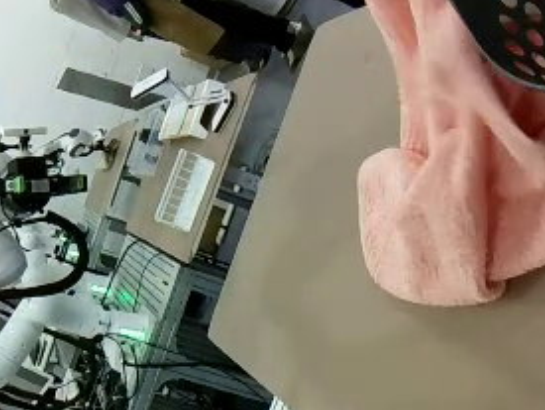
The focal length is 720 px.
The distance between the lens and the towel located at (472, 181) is 0.59 m.
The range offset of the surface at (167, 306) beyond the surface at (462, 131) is 1.66 m.
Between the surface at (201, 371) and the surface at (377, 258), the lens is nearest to the surface at (377, 258).
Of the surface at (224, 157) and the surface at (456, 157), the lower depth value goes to the surface at (456, 157).
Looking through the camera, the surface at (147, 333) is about 2.28 m away.
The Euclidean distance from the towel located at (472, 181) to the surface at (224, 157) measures 1.62 m.
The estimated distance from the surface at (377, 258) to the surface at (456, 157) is 0.17 m.
